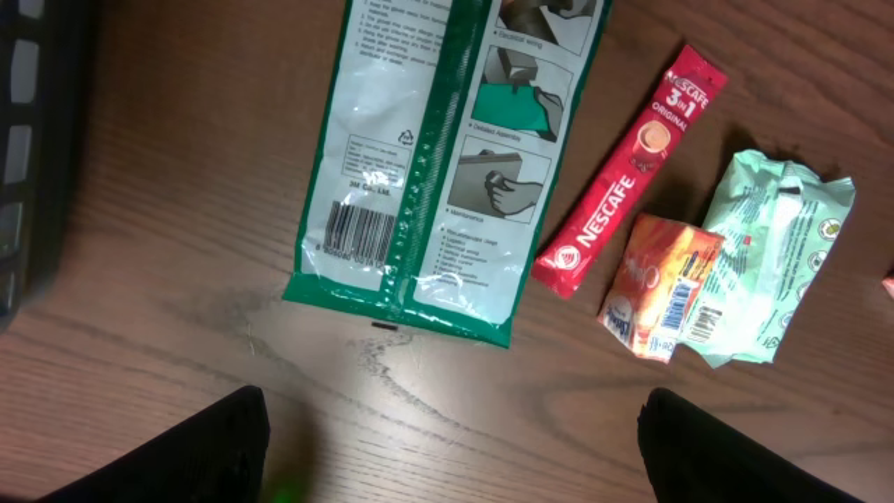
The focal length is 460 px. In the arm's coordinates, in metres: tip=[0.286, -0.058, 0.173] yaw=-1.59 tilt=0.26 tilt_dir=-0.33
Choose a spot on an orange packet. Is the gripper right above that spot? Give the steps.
Orange packet: at (672, 250)
Going straight down, the gripper lands at: (425, 249)
Error right in the image ~ 0.125 m
Error up in the image ~ 0.006 m
Image right, in the arm's axes = (cos(yaw), sin(yaw)) = (cos(-1.59), sin(-1.59)) = (-0.019, -1.000)
Image up, in the arm's axes = (-sin(yaw), cos(yaw)) = (1.000, -0.019)
Move = error right * image right + error up * image up = 0.125 * (-0.019, -1.000) + 0.006 * (1.000, -0.019) = (0.004, -0.125) m
New position = tip + move = (0.286, -0.058) + (0.004, -0.125) = (0.290, -0.183) m
Distance to move = sqrt(0.004**2 + (-0.125)**2) = 0.125 m
Lined up (within 0.02 m)? 0.125 >= 0.02, so no
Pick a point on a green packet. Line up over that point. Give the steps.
Green packet: at (777, 214)
Going straight down, the gripper lands at: (425, 249)
Error right in the image ~ 0.202 m
Error up in the image ~ 0.022 m
Image right, in the arm's axes = (cos(yaw), sin(yaw)) = (cos(-1.59), sin(-1.59)) = (-0.019, -1.000)
Image up, in the arm's axes = (-sin(yaw), cos(yaw)) = (1.000, -0.019)
Move = error right * image right + error up * image up = 0.202 * (-0.019, -1.000) + 0.022 * (1.000, -0.019) = (0.018, -0.202) m
New position = tip + move = (0.286, -0.058) + (0.018, -0.202) = (0.304, -0.260) m
Distance to move = sqrt(0.018**2 + (-0.202)**2) = 0.203 m
Already lined up (within 0.02 m)? 0.203 >= 0.02, so no
